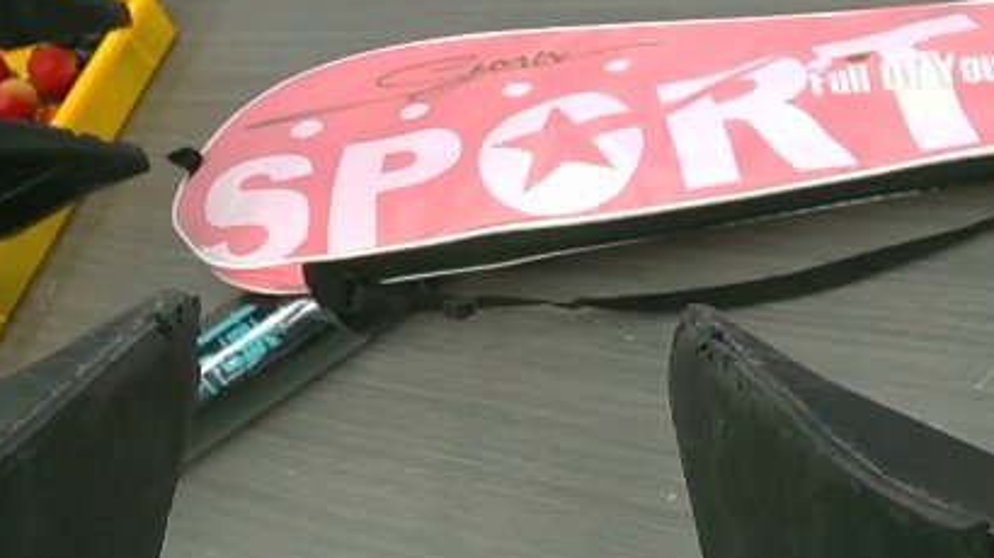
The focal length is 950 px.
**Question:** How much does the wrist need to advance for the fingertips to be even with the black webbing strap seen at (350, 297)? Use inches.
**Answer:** 8.9 inches

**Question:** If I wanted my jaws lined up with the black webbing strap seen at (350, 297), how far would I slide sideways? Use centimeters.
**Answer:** left: 5.4 centimeters

